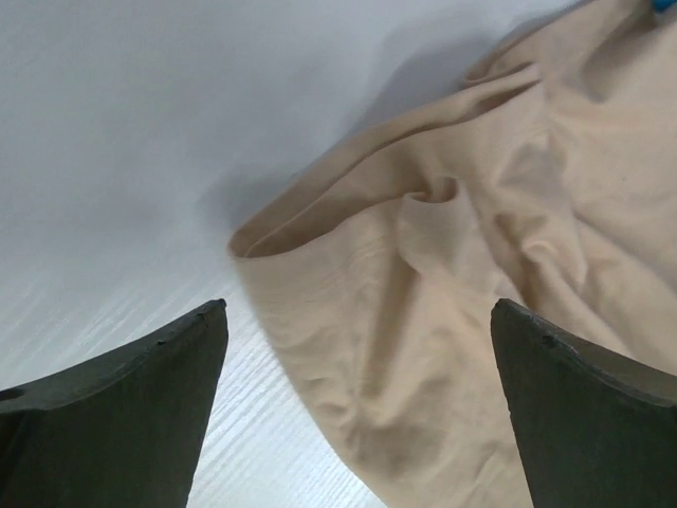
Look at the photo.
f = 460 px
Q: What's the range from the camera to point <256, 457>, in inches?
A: 8.0 inches
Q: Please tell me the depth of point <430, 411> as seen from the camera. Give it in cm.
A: 23.3 centimetres
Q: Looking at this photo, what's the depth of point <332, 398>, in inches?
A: 8.0 inches
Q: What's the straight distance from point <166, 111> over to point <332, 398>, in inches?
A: 5.3 inches
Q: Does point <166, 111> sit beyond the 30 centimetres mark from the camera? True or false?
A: false
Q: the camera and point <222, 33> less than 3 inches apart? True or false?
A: false
